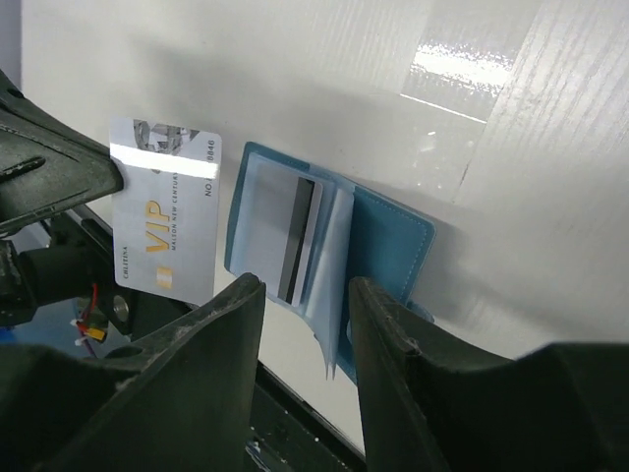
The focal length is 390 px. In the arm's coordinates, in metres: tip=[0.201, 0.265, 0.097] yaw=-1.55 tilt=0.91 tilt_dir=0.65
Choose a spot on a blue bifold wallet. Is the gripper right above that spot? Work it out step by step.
Blue bifold wallet: pixel (388, 231)
Spot straight below the gripper: (398, 251)
Gap right in the image: about -0.006 m
Gap up in the image: about 0.010 m
Image right, in the arm's axes = (cos(yaw), sin(yaw)) = (cos(-1.55), sin(-1.55)) = (0.021, -1.000)
Image up, in the arm's axes = (-sin(yaw), cos(yaw)) = (1.000, 0.021)
Move = gap right * image right + gap up * image up = -0.006 * (0.021, -1.000) + 0.010 * (1.000, 0.021) = (0.010, 0.006) m
New position = tip + move = (0.201, 0.265) + (0.010, 0.006) = (0.211, 0.271) m
Distance to move = sqrt(0.010^2 + 0.006^2) = 0.012 m
Lined up (within 0.02 m)? 0.012 < 0.02, so yes
